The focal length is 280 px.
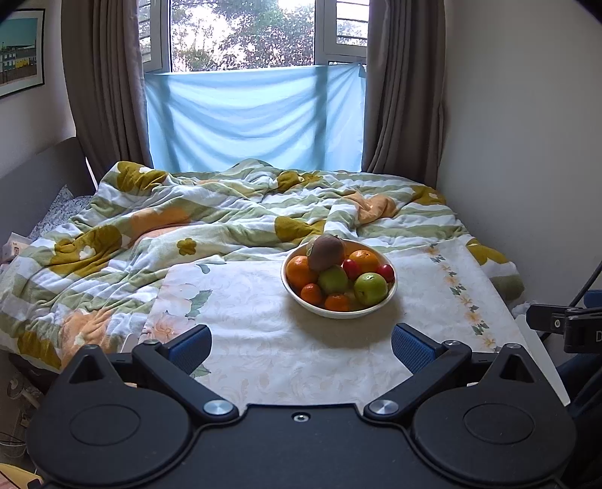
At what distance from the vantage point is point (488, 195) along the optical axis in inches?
39.00

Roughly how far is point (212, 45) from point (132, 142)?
27.84 inches

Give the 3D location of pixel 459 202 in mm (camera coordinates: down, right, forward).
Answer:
(-302, 794, 1231)

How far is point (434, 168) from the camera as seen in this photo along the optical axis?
4.604ft

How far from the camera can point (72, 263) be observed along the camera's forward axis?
0.737 meters

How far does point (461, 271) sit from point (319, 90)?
4.346 feet

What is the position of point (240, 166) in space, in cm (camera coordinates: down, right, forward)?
(-50.0, -31.1, 136.7)

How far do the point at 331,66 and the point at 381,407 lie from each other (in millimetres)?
1668

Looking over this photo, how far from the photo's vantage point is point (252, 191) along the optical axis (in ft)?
3.822

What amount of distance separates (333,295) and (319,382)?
0.435 feet

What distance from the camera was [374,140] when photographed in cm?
142.9

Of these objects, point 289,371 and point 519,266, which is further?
point 519,266

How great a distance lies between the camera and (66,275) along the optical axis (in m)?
0.707

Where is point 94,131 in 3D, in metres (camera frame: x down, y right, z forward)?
(-0.746, -1.176, 1.141)

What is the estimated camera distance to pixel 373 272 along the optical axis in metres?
0.433

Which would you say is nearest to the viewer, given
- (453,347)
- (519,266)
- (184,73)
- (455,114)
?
(453,347)

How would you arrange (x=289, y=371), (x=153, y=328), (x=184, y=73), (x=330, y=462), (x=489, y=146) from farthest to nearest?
1. (x=184, y=73)
2. (x=489, y=146)
3. (x=153, y=328)
4. (x=289, y=371)
5. (x=330, y=462)

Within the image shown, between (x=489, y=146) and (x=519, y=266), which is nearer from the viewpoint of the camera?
(x=519, y=266)

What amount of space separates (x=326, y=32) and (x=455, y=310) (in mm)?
1545

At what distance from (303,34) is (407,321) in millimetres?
1568

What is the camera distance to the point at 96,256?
820 millimetres

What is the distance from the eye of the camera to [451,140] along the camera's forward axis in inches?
47.36

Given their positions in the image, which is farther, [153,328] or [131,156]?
[131,156]
